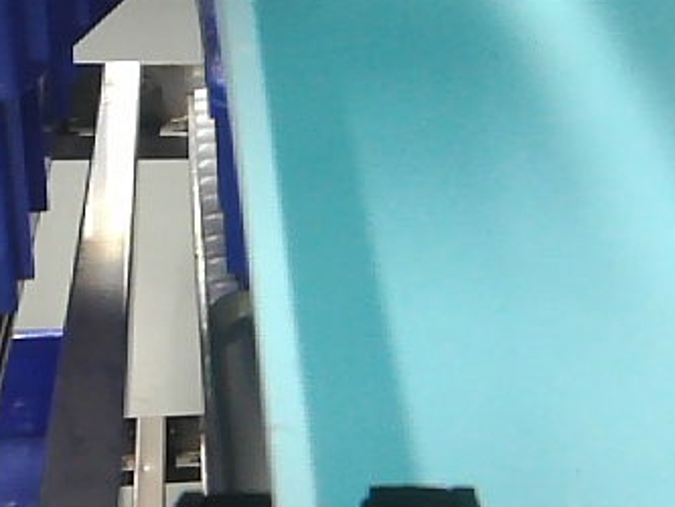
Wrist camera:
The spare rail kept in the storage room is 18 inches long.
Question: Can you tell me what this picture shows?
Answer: A close-up view of a large, smooth turquoise surface with a raised edge, next to metal rails, a row of small rollers and some dark blue plastic parts.

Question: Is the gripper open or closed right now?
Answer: Open

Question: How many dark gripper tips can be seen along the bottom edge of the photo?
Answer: Two

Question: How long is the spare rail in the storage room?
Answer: 18 inches

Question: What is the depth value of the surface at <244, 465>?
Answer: roughly 52.9 centimetres

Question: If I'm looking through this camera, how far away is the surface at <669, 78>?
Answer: roughly 23.2 centimetres

